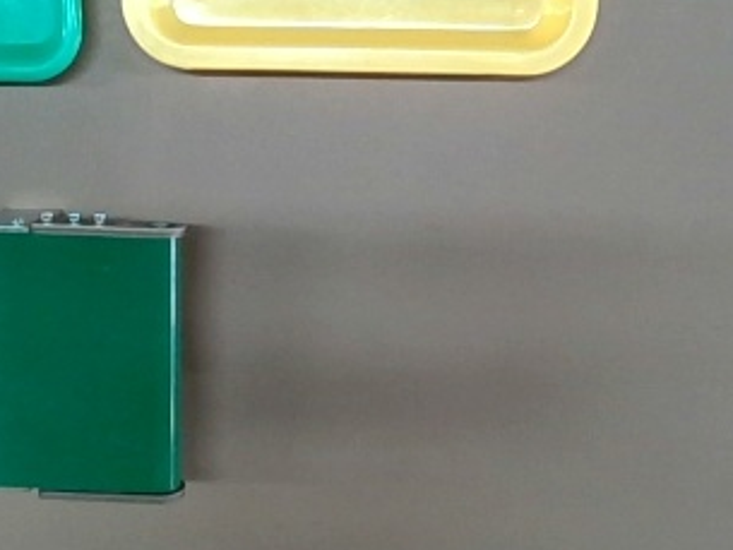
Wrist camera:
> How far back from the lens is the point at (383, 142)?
Approximately 55.7 centimeters.
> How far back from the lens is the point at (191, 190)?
Approximately 56.1 centimeters.
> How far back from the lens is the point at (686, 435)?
Approximately 60.2 centimeters.
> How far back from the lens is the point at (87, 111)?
Approximately 54.9 centimeters.
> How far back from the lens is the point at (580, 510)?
Approximately 61.1 centimeters.
